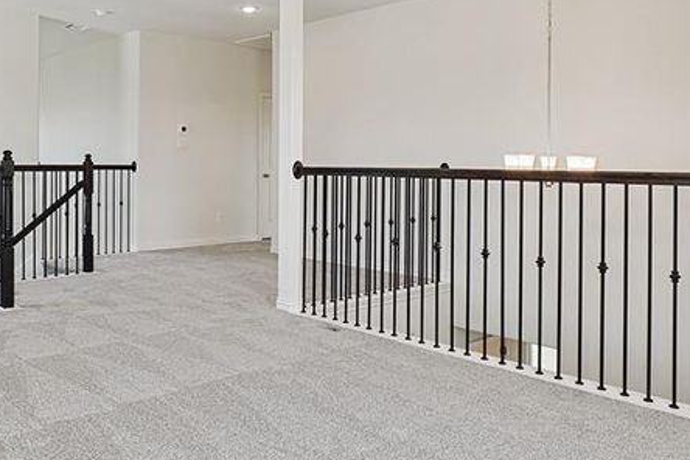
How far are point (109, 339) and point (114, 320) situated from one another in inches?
17.6

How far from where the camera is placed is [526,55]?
5951 millimetres

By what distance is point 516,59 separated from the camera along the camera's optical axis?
19.7 ft

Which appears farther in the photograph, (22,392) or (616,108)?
(616,108)

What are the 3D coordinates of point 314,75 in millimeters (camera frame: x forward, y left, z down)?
(7723, 381, -1848)

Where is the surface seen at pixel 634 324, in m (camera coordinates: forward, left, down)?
(5.62, -2.18, 0.69)

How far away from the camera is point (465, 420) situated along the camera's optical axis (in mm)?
2942

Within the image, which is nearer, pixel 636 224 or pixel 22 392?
pixel 22 392

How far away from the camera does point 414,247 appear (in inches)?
254

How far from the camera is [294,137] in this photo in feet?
15.8

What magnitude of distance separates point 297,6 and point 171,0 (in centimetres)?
212

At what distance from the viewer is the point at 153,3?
20.7 feet

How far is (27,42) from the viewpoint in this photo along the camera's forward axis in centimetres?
661

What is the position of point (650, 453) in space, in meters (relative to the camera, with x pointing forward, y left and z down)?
(2.71, -1.08, 0.80)

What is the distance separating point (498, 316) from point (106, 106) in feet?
17.8

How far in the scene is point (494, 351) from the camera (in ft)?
22.9

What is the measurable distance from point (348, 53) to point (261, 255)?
2.49 meters

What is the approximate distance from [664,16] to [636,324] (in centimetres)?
235

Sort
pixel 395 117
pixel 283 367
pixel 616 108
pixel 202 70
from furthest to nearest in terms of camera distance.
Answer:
1. pixel 202 70
2. pixel 395 117
3. pixel 616 108
4. pixel 283 367

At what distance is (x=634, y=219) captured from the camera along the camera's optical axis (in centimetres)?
555

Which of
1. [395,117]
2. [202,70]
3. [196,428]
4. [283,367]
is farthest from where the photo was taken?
[202,70]

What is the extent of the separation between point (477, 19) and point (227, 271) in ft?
10.9

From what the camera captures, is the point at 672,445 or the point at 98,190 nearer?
the point at 672,445
